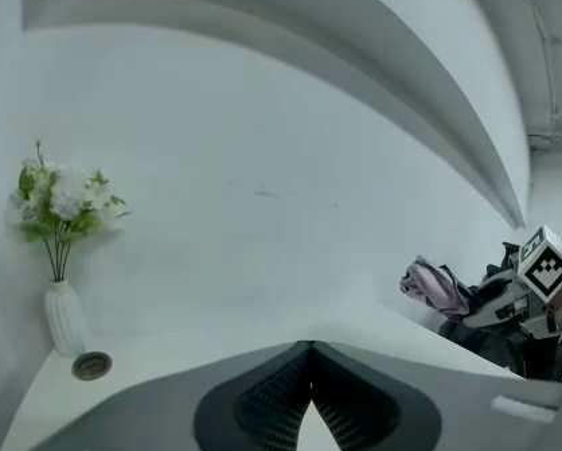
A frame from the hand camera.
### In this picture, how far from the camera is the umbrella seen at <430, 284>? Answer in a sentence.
I'd say 269 millimetres.

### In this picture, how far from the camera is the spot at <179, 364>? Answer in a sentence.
I'd say 272 millimetres.

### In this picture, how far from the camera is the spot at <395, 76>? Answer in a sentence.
I'd say 484 millimetres.

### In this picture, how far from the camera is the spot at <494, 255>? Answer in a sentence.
I'd say 1289 millimetres.

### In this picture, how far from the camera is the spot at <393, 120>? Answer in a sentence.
I'd say 517 millimetres.

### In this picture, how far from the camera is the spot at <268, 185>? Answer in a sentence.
I'd say 397 millimetres.

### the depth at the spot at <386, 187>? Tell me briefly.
Roughly 532 millimetres from the viewpoint.

